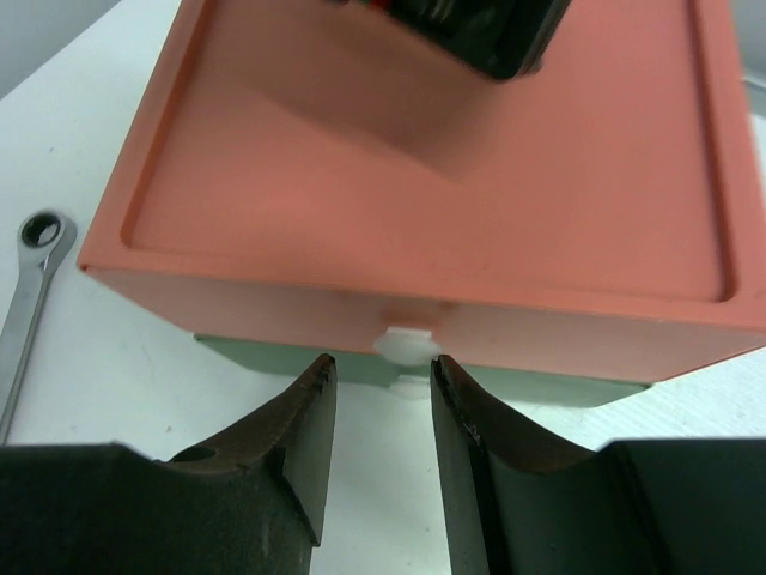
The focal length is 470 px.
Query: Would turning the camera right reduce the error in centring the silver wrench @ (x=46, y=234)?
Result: no
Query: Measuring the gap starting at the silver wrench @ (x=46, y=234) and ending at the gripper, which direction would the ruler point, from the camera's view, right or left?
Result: right
